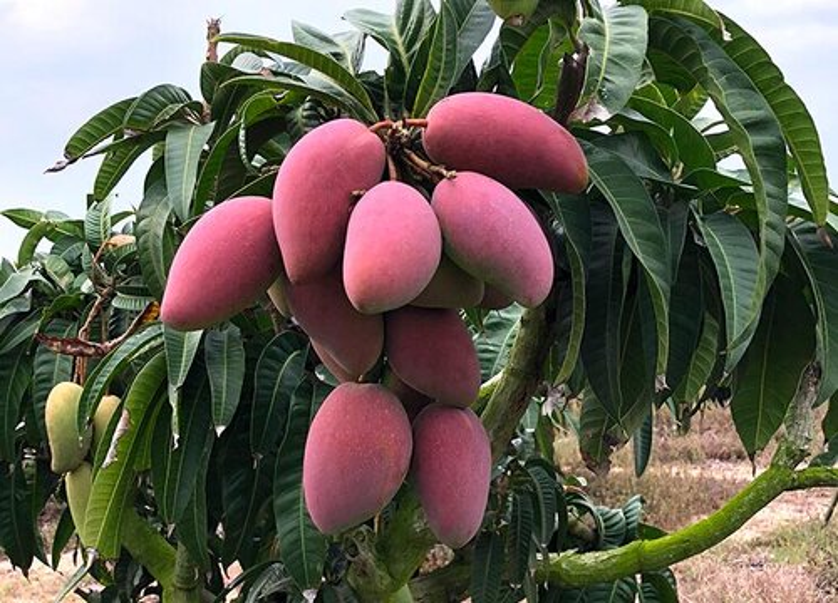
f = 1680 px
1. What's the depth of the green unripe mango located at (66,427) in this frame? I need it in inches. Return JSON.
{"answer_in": 85.2}
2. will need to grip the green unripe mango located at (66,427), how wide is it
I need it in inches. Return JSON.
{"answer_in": 2.1}
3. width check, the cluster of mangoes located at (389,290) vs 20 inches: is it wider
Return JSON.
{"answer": false}
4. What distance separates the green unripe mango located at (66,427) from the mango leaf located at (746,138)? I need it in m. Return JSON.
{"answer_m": 1.117}
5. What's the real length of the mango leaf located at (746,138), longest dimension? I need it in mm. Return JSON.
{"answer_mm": 260}
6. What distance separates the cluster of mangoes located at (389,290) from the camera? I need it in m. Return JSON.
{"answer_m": 1.187}
